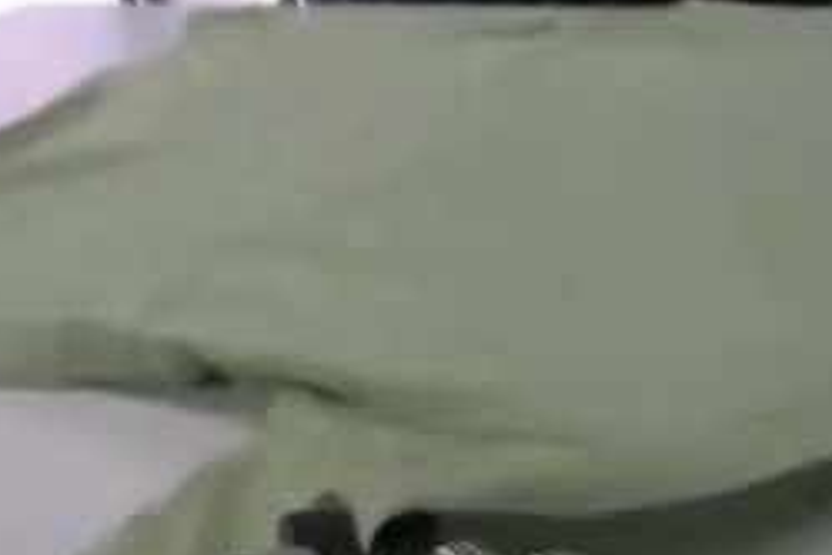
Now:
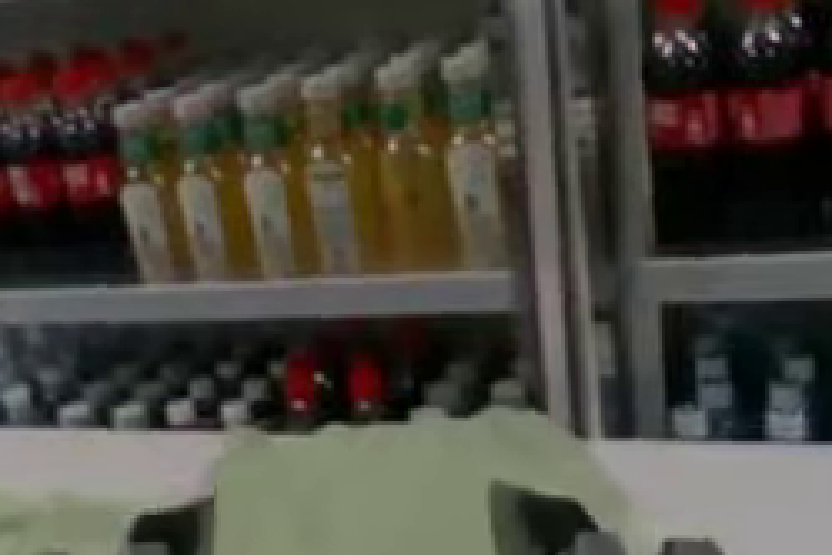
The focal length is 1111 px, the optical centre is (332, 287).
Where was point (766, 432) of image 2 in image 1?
out of view
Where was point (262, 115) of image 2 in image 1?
out of view
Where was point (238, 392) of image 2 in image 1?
hidden
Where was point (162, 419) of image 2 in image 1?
hidden
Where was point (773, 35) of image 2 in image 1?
out of view
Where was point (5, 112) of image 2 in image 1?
out of view
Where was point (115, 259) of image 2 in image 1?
out of view
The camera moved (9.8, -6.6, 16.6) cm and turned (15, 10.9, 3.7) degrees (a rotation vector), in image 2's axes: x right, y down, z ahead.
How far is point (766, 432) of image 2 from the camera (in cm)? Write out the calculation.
Match in image 1: out of view, so can't triangulate
Depth by eye ≈ 98.3 cm
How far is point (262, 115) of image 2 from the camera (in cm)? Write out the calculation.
Match in image 1: out of view, so can't triangulate
Depth by eye ≈ 110.5 cm
